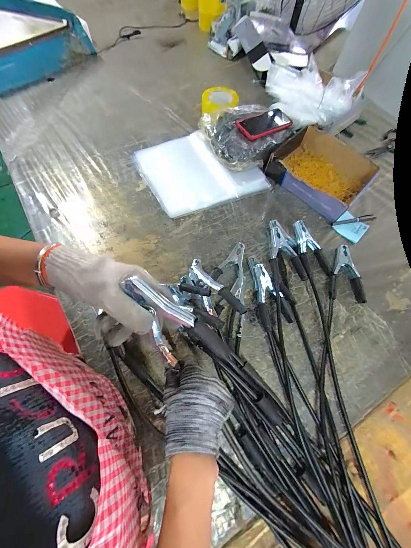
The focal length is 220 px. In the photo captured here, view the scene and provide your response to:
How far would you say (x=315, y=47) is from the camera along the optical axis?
1.381m

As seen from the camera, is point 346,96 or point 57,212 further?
point 346,96

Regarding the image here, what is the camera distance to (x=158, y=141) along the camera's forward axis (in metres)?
0.711

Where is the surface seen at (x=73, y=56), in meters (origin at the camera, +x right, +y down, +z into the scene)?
(-0.486, -0.798, 0.823)

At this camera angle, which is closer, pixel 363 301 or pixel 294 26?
pixel 363 301

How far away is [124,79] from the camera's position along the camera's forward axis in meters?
0.802

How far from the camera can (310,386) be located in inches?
18.33

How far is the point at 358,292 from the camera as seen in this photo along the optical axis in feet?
1.754

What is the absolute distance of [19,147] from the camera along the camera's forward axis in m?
0.686

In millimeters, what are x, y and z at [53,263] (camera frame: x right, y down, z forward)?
(-164, -12, 241)

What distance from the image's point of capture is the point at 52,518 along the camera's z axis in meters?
0.140

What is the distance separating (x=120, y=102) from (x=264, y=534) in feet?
3.787

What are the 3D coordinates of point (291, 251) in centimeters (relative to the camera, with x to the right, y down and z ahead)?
(21.1, -5.4, 54.8)

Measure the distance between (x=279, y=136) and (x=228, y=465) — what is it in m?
0.800

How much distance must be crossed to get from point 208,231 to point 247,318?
0.248m

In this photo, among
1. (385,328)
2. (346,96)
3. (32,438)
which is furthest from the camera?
(346,96)

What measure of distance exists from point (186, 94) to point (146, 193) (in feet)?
1.399

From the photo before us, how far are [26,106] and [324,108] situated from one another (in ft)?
3.223

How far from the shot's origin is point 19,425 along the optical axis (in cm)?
15.8

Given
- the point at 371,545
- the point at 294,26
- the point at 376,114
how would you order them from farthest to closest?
the point at 294,26 > the point at 376,114 > the point at 371,545

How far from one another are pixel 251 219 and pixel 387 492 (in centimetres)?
61.4

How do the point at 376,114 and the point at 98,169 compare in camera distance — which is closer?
the point at 98,169

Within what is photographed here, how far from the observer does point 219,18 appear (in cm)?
86.4
